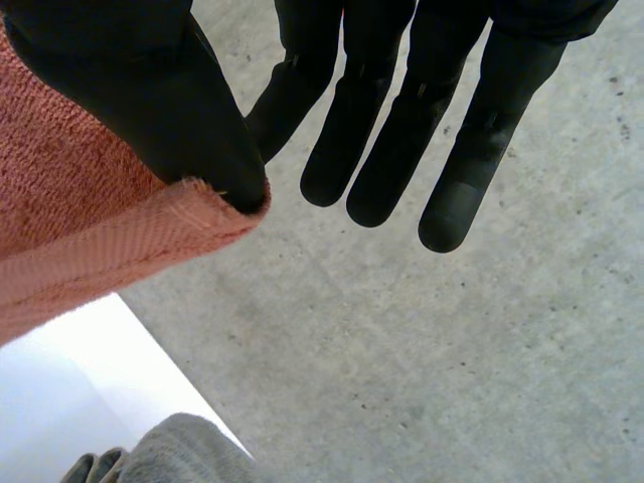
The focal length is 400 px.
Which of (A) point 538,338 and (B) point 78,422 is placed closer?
(B) point 78,422

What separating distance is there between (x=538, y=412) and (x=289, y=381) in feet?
1.35

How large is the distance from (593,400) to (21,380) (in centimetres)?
79.5

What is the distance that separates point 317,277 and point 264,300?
0.10 metres

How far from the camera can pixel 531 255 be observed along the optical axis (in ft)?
2.05

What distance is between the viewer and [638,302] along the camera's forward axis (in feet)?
2.02

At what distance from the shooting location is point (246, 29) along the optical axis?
0.64 metres

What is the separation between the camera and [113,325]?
60.4 centimetres

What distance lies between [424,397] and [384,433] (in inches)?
3.54

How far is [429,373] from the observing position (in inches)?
25.55

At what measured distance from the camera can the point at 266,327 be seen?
66.3cm

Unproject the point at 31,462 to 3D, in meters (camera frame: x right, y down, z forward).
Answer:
(-0.272, 0.213, 0.373)

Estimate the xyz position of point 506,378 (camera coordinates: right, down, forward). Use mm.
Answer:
(306, 229, 639)

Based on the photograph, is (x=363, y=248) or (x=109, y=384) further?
(x=363, y=248)

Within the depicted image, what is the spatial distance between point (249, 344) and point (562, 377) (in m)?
0.51

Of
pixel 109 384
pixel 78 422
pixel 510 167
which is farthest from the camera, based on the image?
pixel 510 167

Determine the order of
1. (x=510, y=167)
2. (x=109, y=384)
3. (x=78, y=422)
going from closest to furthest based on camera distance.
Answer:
1. (x=78, y=422)
2. (x=109, y=384)
3. (x=510, y=167)

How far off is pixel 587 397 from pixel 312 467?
1.527 ft

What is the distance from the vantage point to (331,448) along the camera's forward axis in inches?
26.43

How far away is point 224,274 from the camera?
66.1 cm

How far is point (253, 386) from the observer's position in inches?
26.51

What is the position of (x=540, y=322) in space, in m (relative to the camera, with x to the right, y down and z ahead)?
(0.356, 0.135, 0.630)
